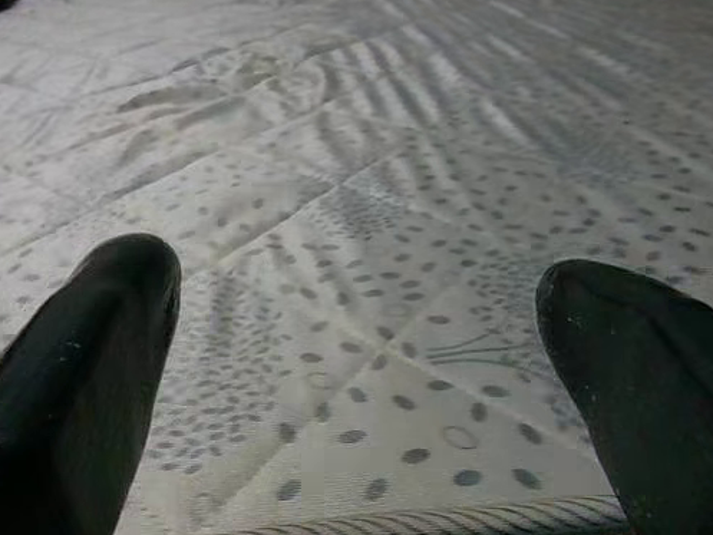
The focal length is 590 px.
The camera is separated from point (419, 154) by 37.5 centimeters.
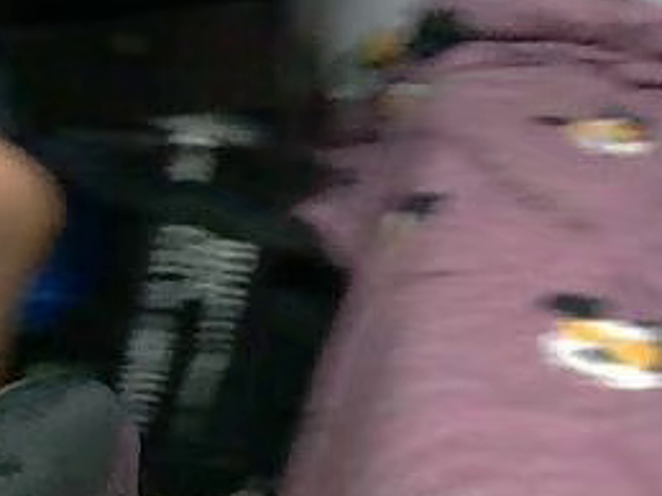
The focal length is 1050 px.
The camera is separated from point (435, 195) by 95.2 centimeters.
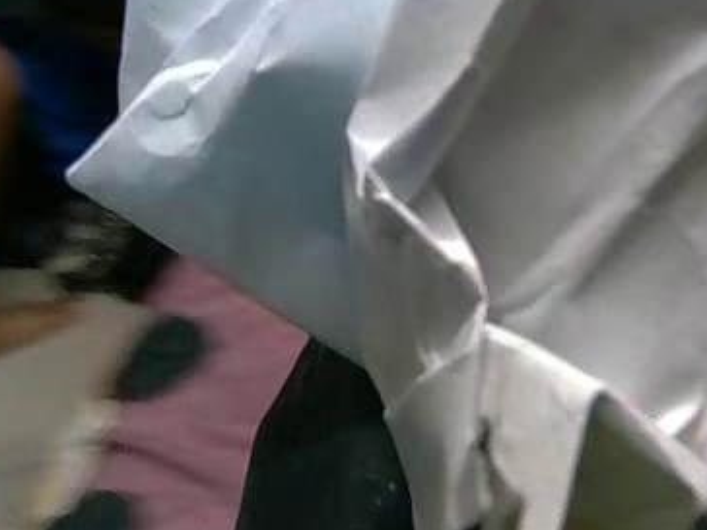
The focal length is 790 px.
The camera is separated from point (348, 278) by 6.7 centimeters.
